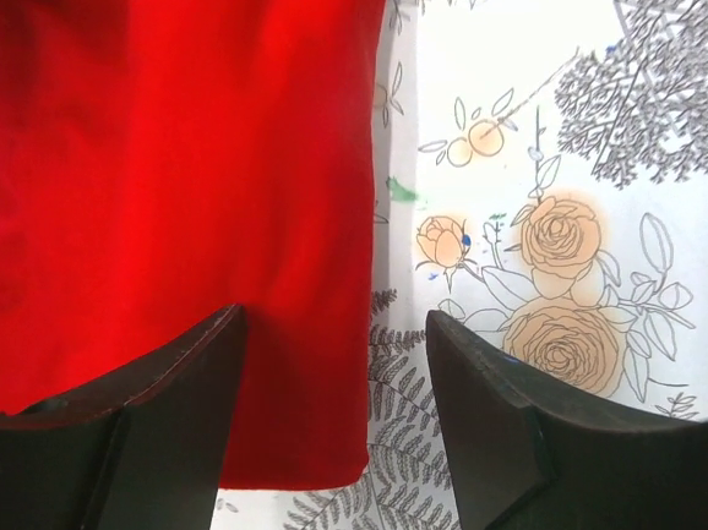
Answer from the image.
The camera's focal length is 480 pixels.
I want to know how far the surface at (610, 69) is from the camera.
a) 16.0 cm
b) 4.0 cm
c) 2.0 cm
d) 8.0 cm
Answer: a) 16.0 cm
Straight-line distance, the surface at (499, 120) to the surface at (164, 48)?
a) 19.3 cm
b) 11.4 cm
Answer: b) 11.4 cm
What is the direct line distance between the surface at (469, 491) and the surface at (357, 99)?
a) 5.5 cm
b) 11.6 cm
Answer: b) 11.6 cm
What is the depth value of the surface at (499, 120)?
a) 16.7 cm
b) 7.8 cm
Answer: a) 16.7 cm
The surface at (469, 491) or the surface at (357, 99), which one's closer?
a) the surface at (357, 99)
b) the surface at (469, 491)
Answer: b) the surface at (469, 491)
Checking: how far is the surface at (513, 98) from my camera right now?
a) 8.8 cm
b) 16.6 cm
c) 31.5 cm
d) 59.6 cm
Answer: b) 16.6 cm
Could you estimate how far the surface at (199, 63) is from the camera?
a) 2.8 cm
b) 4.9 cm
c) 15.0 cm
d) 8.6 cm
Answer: c) 15.0 cm
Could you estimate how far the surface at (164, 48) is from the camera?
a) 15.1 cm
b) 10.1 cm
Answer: a) 15.1 cm
